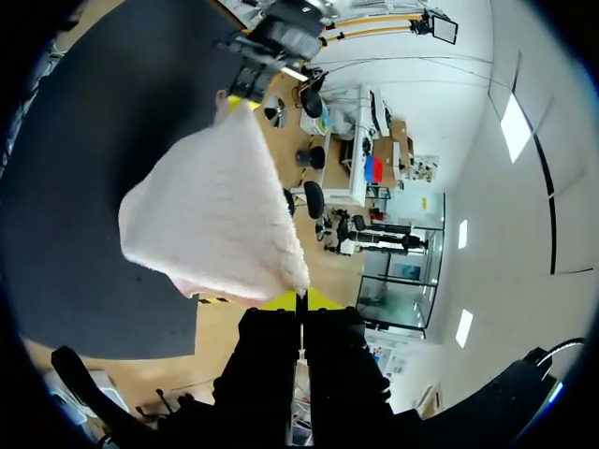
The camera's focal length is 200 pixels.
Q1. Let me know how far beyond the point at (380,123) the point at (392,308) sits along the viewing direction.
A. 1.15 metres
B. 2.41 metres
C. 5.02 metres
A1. B.

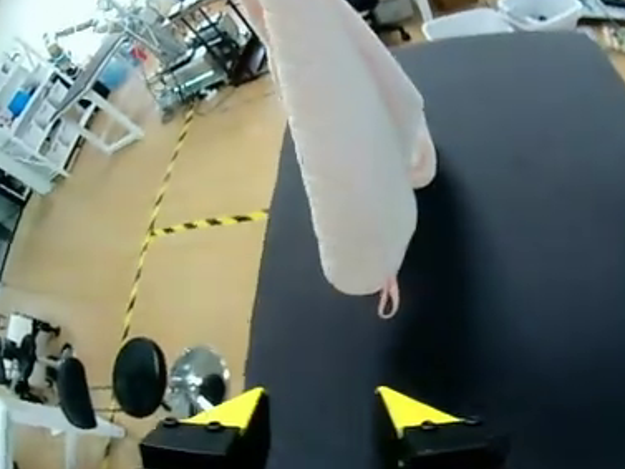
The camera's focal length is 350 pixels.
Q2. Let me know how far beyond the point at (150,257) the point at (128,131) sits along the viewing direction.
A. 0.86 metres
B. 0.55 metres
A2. A.

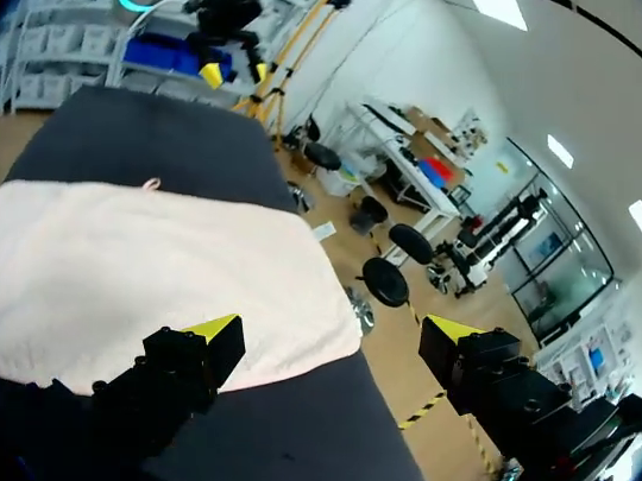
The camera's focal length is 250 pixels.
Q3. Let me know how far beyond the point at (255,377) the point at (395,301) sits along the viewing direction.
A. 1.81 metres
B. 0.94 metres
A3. B.

